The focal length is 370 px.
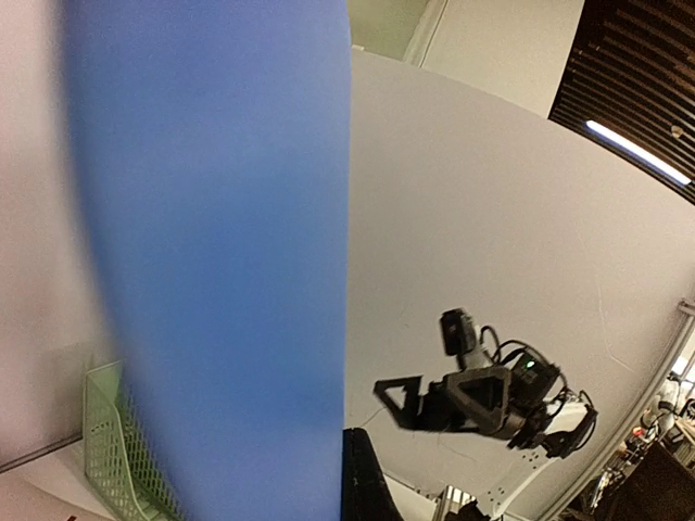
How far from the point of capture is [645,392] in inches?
25.07

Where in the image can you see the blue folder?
(218, 262)

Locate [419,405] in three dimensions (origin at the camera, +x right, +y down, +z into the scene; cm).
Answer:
(9.6, 17.5, 39.8)

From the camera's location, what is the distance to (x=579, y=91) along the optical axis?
6.760 feet

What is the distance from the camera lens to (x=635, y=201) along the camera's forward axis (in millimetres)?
635

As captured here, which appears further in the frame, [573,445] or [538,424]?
[573,445]

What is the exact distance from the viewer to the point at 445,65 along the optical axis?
1.23 metres

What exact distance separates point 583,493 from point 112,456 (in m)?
3.04

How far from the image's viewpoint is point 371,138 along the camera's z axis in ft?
2.82

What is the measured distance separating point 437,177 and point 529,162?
0.712ft

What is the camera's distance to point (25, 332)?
41.7 cm

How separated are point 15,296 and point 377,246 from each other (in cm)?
74.5

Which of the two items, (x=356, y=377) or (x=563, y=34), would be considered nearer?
(x=356, y=377)

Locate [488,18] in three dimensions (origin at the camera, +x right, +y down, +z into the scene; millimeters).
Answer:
(583, -909, 1145)

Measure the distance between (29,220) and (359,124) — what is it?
732 mm

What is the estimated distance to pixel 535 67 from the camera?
1.11m

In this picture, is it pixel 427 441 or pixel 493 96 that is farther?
pixel 427 441

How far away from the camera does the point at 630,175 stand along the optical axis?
63.4cm
